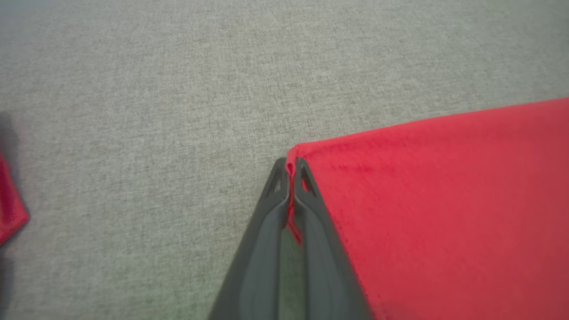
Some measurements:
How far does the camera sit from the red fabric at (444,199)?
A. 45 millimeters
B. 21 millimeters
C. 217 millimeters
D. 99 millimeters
D
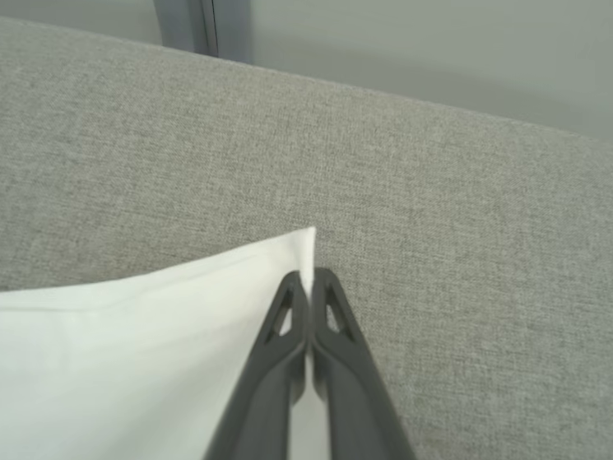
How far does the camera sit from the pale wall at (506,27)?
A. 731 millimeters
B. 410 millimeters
B
